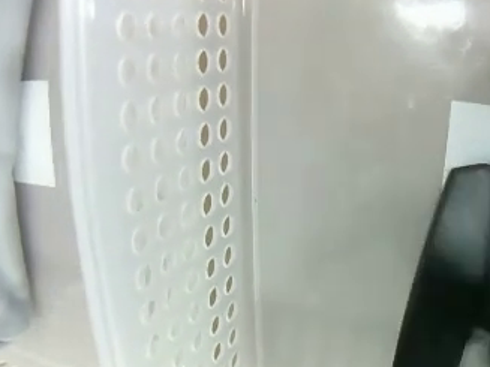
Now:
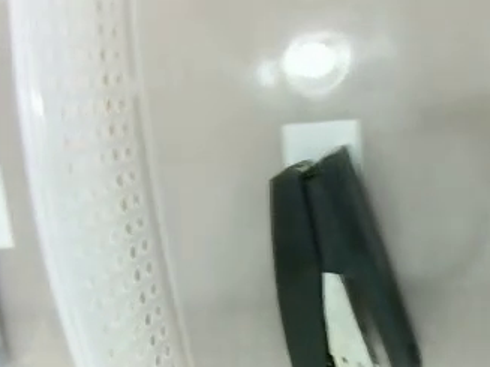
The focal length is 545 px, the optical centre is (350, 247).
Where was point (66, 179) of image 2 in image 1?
[121, 128]
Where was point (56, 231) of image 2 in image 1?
[94, 207]
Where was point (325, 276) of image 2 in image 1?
[477, 331]
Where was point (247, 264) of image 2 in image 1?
[361, 274]
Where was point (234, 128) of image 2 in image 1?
[380, 87]
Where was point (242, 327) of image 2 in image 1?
[335, 348]
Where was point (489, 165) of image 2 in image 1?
out of view
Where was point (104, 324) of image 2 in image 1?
[151, 336]
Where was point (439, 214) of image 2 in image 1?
out of view
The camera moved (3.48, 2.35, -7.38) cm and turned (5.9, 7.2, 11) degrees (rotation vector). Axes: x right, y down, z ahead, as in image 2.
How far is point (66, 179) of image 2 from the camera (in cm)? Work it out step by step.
Match in image 1: (121, 128)
Lens distortion: too large to triangulate
Depth by eye: about 20.1 cm
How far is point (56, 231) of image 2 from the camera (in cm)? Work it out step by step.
Match in image 1: (94, 207)
Lens distortion: too large to triangulate
Depth by eye: about 19.7 cm
